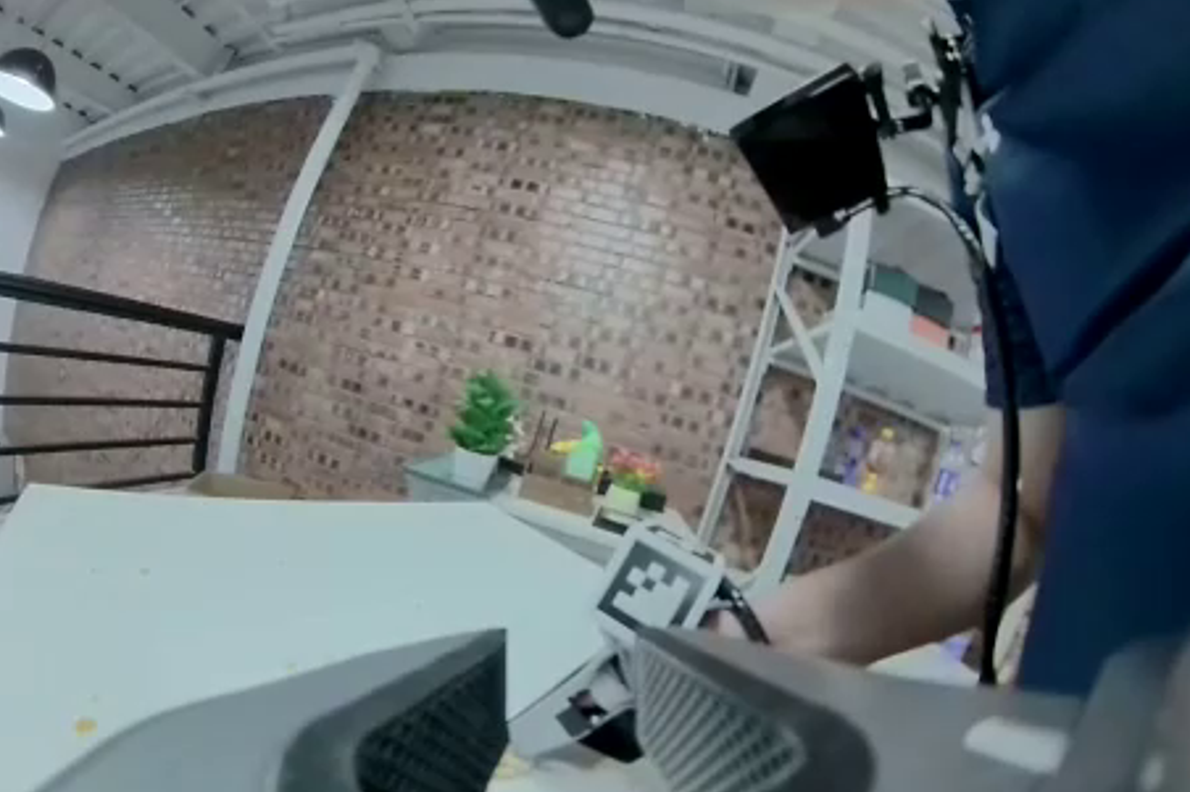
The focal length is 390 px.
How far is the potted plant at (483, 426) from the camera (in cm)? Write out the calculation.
Actual span ~ 26.7 cm
Edge pixels: (464, 486), (499, 378)
Span in pixels = sqrt((499 - 464)**2 + (486 - 378)**2) = 114 px
Depth = focal length * actual span / span in pixels = 390 * 26.7 / 114 = 91.3 cm
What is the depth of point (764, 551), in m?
1.40
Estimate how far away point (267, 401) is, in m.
1.70
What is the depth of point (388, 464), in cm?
161.5
